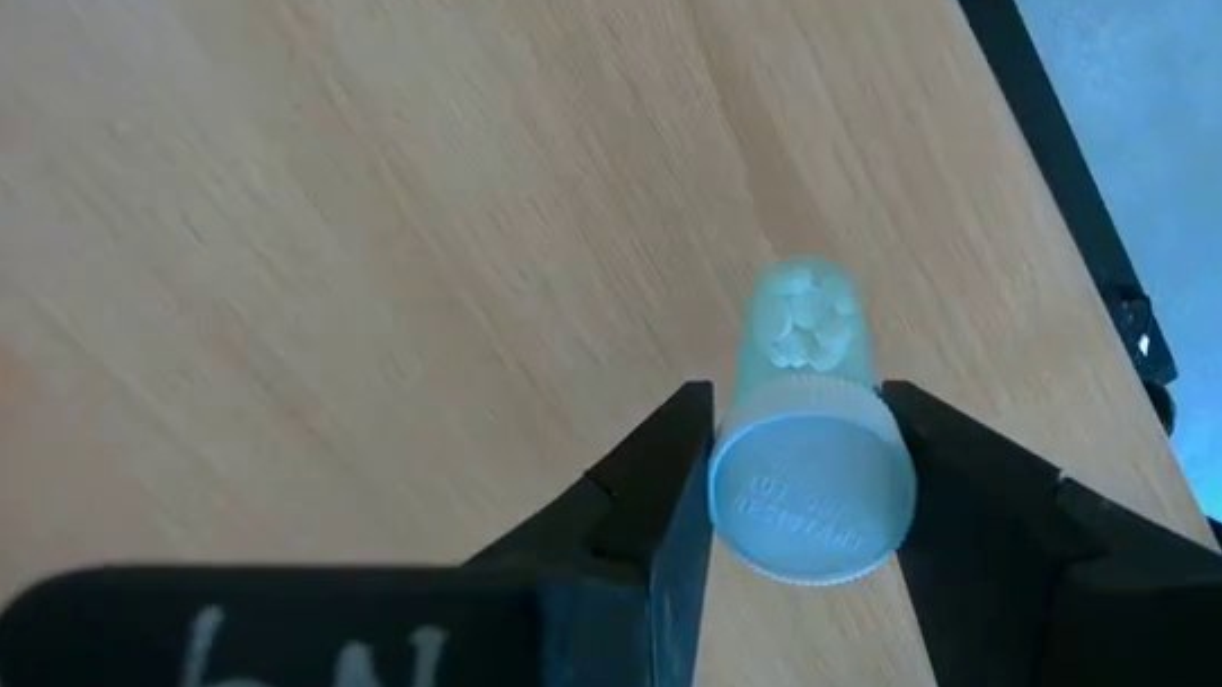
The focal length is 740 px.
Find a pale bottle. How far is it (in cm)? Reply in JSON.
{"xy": [799, 442], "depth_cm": 8.5}
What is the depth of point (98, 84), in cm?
13.1
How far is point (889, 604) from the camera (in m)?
0.168
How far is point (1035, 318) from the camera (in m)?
0.162
